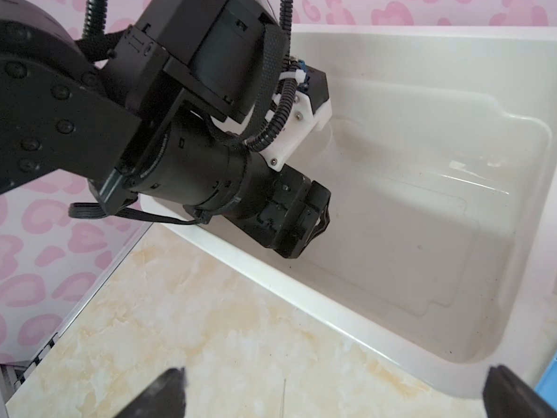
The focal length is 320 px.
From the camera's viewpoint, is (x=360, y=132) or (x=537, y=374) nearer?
(x=537, y=374)

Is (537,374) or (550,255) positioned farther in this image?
(537,374)

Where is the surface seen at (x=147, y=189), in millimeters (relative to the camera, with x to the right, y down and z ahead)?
(-71, -10, 193)

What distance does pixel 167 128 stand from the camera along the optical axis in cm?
18.5

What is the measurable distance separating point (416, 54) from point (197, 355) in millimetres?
401

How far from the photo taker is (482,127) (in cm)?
27.0

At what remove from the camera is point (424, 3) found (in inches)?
15.39

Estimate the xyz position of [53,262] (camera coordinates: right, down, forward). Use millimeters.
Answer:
(-364, 83, 600)

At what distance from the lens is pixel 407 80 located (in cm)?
28.5

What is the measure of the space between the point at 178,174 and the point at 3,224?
483mm

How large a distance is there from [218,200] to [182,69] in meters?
0.086

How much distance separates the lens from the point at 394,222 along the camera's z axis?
36.2cm

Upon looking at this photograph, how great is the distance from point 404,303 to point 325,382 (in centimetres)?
11.2

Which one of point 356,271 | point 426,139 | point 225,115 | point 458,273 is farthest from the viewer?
point 356,271

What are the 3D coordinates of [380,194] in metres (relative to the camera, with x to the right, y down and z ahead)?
(0.132, -0.017, 0.387)

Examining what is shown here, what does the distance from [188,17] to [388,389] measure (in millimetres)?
320

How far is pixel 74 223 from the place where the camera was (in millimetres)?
597

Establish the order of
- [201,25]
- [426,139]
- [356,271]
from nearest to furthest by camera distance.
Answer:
[201,25]
[426,139]
[356,271]

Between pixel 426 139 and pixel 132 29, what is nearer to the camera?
pixel 132 29

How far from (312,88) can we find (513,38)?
6.13 inches

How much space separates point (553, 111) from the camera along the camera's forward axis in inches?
8.34

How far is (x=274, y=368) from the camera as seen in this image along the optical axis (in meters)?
0.361

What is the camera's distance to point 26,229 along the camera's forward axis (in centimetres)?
56.0
